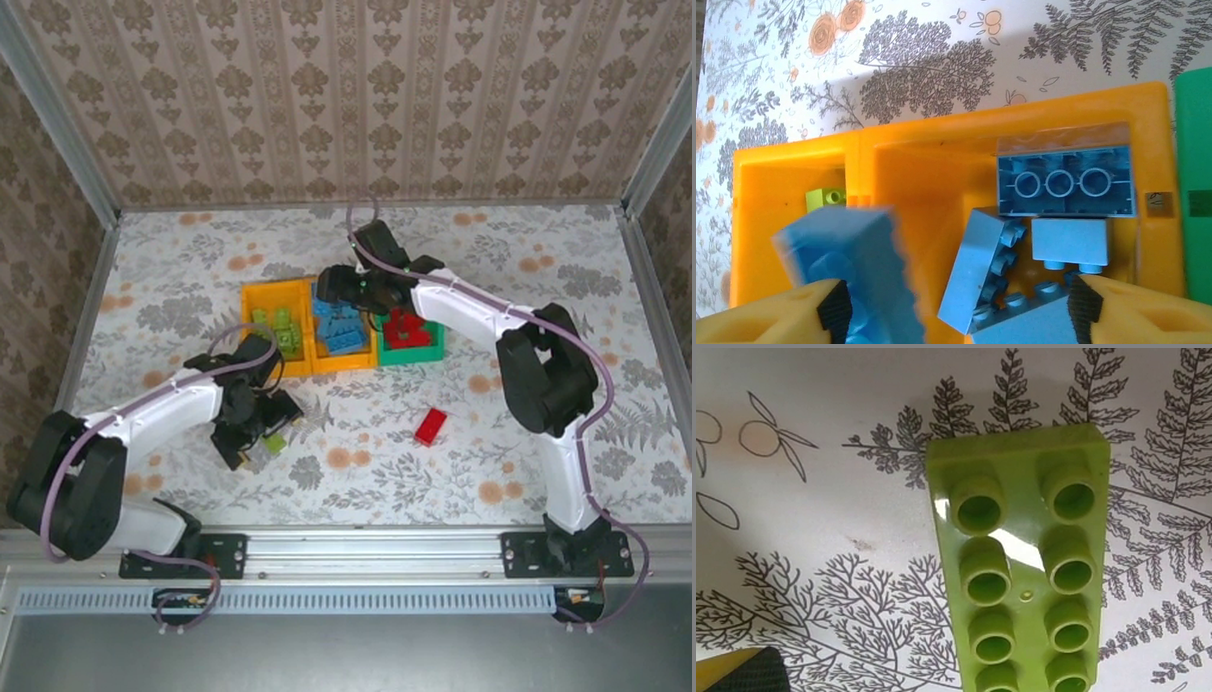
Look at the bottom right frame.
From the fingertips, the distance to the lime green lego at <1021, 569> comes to 0.021 meters.
